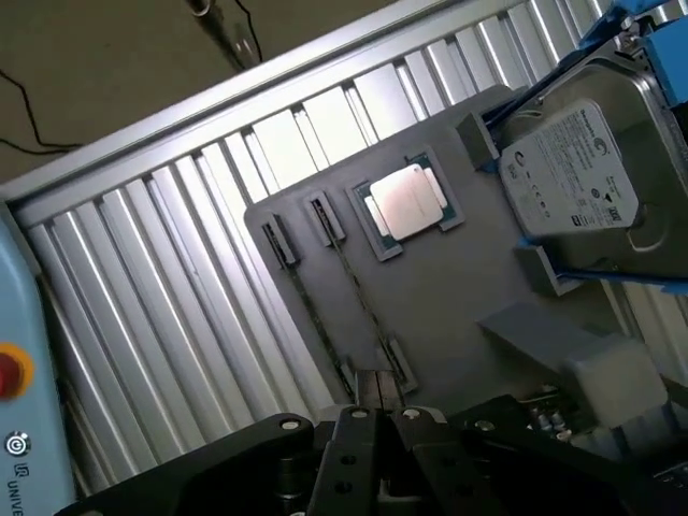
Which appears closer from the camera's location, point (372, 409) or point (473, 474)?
point (473, 474)

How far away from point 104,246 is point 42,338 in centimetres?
7.3

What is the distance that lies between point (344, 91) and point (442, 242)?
128mm

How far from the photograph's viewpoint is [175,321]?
31.0 centimetres

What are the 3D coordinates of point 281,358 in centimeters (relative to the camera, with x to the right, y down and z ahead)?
(-4.5, 7.0, 31.0)

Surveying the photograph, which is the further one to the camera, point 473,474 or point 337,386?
point 337,386

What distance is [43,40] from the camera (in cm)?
115.9

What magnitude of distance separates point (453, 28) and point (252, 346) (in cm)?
27.0

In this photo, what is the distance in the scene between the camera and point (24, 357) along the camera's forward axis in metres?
0.272

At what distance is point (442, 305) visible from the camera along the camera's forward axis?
298 mm

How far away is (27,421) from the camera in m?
0.276

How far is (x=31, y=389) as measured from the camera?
0.900ft

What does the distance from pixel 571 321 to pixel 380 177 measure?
0.170 m

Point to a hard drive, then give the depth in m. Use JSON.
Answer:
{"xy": [587, 177], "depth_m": 0.199}

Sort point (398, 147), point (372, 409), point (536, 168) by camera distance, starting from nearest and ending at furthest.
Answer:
1. point (372, 409)
2. point (536, 168)
3. point (398, 147)

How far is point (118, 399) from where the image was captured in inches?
12.31

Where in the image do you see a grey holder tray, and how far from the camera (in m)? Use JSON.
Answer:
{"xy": [453, 289], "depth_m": 0.298}

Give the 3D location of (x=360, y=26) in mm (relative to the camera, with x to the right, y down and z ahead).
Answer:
(12, -167, 296)

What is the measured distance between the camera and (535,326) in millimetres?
237
